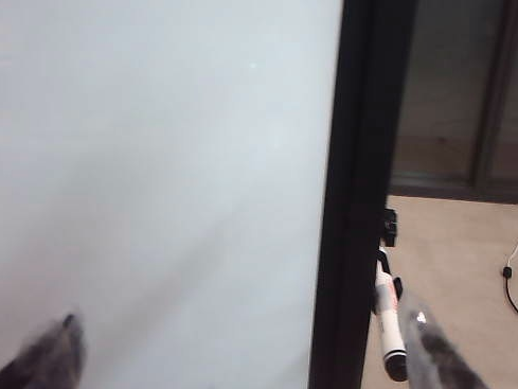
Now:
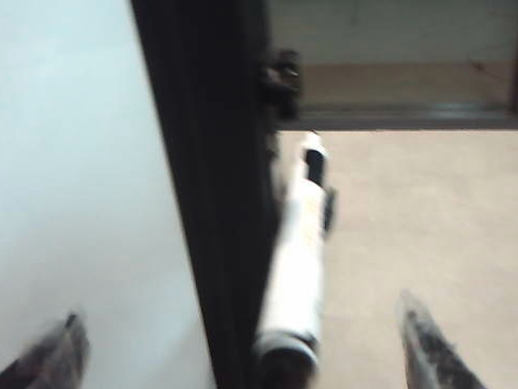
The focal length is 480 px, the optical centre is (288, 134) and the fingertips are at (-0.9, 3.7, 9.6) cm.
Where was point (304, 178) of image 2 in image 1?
[382, 271]
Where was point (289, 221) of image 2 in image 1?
[383, 297]
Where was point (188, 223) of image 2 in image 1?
[318, 294]
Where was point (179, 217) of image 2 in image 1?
[315, 290]
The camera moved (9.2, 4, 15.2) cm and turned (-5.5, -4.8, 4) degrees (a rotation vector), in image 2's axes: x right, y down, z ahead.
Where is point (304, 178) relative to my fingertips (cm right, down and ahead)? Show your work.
In image 1: (382, 271)
Lens distortion: small
Without the rotation = (382, 271) rotated by (5.5, 4.8, -4) degrees = (430, 216)
Shift in x = 430 - 304 = 126 px
Pixels from centre = 430 - 288 = 142 px
Depth = (focal length * move right - pixels from centre * move ahead) / shift = (480 * 9.2 - 142 * 15.2) / 126 = (4416 - 2158.4) / 126 = 2257.6 / 126 = 17.9 cm
Right of the camera = (x - centre x) * depth / focal length = (304 - 288) * 17.9 / 480 = 0.6 cm
Down from the camera = (y - centre y) * depth / focal length = (178 - 134) * 17.9 / 480 = 1.6 cm
Offset = (right, down, depth) - fingertips = (0.6, 1.6, 17.9) - (-0.9, 3.7, 9.6) = (1.5, -2.1, 8.3) cm
Would closing now pinch that exact spot? no
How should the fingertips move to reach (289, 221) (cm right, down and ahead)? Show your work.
In image 1: (383, 297)
Lens distortion: small
Without the rotation = (383, 297) rotated by (5.5, 4.8, -4) degrees = (432, 242)
Shift in x = 432 - 289 = 143 px
Pixels from centre = 432 - 288 = 144 px
Depth = (focal length * move right - pixels from centre * move ahead) / shift = (480 * 9.2 - 144 * 15.2) / 143 = (4416 - 2188.8) / 143 = 2227.2 / 143 = 15.6 cm
Right of the camera = (x - centre x) * depth / focal length = (289 - 288) * 15.6 / 480 = 0.0 cm
Down from the camera = (y - centre y) * depth / focal length = (221 - 134) * 15.6 / 480 = 2.8 cm
Offset = (right, down, depth) - fingertips = (0.0, 2.8, 15.6) - (-0.9, 3.7, 9.6) = (0.9, -0.9, 6.0) cm
Would closing now pinch that exact spot? no
